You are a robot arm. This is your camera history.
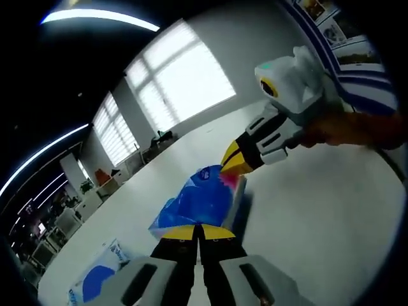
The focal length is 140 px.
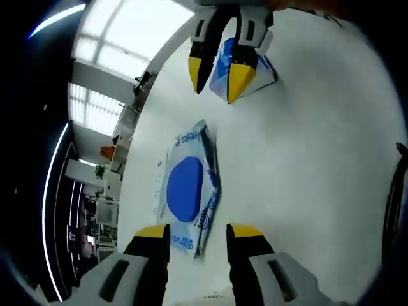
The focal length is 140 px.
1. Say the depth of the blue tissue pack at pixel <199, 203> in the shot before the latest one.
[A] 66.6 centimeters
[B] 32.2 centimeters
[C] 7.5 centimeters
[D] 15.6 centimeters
[D] 15.6 centimeters
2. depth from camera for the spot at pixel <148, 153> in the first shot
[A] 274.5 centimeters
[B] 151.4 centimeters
[A] 274.5 centimeters
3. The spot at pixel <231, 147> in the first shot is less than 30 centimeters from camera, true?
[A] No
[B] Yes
[B] Yes
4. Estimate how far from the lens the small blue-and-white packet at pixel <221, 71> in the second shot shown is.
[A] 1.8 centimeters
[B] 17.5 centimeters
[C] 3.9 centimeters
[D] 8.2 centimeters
[B] 17.5 centimeters
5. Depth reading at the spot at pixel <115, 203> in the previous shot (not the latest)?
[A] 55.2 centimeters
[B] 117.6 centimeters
[A] 55.2 centimeters
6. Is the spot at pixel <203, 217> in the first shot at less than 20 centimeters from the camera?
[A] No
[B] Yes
[B] Yes
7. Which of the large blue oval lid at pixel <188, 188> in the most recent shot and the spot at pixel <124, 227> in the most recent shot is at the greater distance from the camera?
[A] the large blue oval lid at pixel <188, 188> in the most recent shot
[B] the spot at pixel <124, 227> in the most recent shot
[B] the spot at pixel <124, 227> in the most recent shot
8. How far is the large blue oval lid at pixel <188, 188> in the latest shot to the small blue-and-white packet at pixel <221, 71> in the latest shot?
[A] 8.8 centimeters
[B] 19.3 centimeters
[B] 19.3 centimeters
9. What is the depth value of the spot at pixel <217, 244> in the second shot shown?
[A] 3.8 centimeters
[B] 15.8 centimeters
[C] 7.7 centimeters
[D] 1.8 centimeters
[B] 15.8 centimeters
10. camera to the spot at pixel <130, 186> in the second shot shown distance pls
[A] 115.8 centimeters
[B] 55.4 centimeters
[B] 55.4 centimeters
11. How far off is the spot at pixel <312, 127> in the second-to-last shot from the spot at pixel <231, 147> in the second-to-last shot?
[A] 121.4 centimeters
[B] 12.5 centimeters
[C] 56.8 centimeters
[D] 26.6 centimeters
[B] 12.5 centimeters
